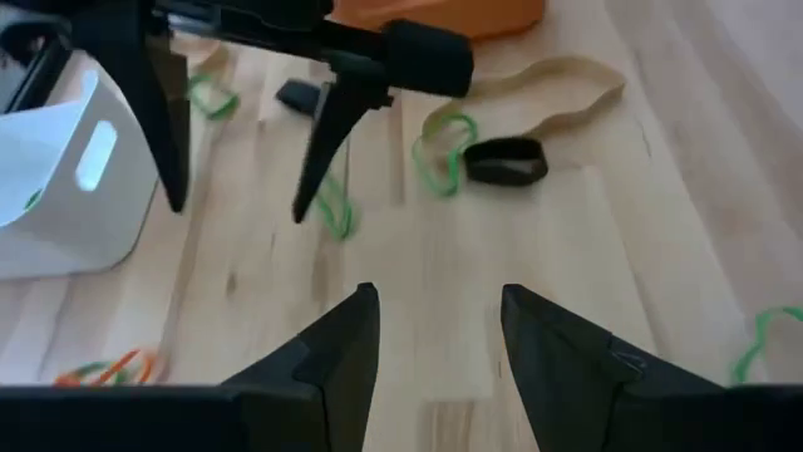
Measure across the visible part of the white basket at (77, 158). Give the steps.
Physical span ≈ 14.1 cm
Opposite edges: (78, 99), (78, 271)
Span in the image = 271 - 99 = 172 px
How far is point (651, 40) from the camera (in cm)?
31.0
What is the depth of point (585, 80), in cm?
30.5
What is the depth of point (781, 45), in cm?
28.3
